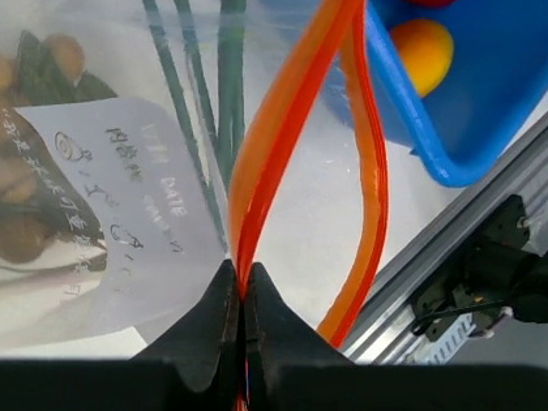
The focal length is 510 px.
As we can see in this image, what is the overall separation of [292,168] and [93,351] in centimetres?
21.1

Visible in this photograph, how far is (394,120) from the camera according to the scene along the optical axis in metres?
0.343

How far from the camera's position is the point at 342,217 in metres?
0.471

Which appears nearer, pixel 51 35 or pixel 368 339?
pixel 51 35

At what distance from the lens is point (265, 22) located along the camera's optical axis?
354 mm

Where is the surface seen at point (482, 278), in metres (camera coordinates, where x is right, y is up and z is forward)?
(0.222, -0.078, 0.550)

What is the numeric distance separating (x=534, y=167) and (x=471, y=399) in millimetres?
669

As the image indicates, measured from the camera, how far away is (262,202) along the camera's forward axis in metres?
0.127

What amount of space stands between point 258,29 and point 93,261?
193 millimetres

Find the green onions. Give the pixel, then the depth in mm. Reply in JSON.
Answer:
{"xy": [195, 59], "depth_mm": 347}

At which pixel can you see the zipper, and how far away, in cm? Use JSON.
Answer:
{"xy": [290, 111], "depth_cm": 13.2}

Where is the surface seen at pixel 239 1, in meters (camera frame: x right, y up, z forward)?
(-0.024, 0.140, 0.348)

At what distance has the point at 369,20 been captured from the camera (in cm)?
28.7

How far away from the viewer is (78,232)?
0.987 feet

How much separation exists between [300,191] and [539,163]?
1.184 feet

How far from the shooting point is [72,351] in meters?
0.350

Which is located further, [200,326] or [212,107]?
[212,107]

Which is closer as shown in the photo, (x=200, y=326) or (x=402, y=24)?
(x=200, y=326)

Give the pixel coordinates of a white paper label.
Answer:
(120,202)

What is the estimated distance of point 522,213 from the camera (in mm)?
614
